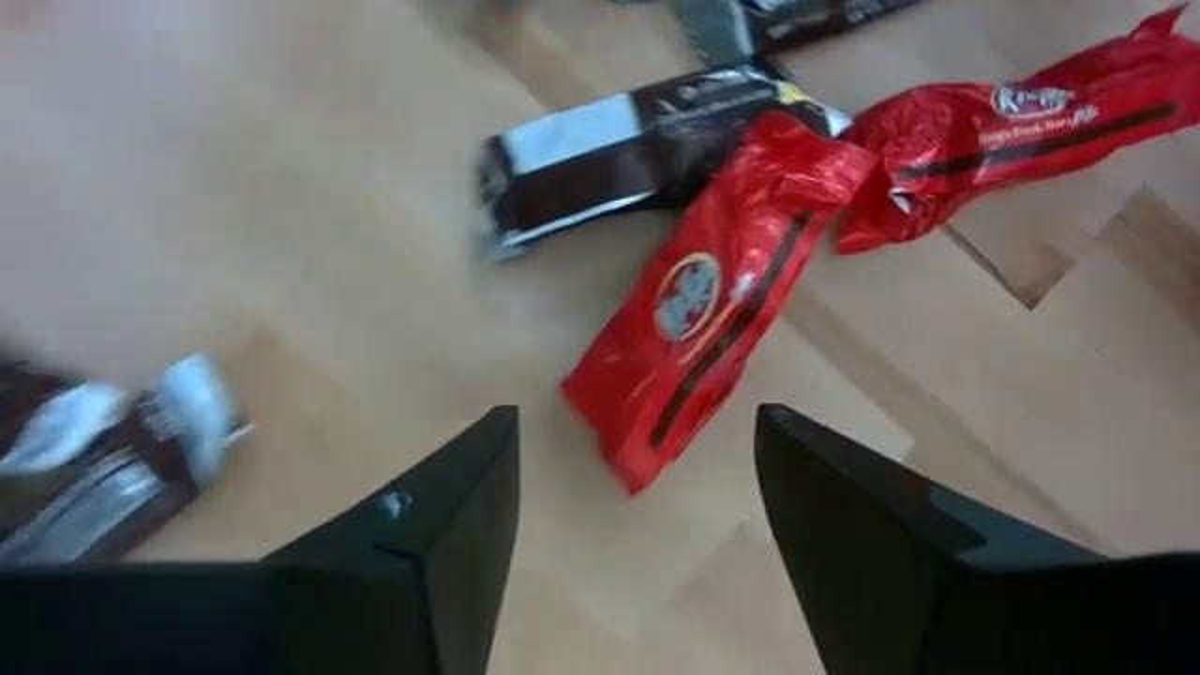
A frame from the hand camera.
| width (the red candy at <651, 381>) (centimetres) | 3 |
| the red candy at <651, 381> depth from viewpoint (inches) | 5 |
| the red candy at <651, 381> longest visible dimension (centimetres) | 8 |
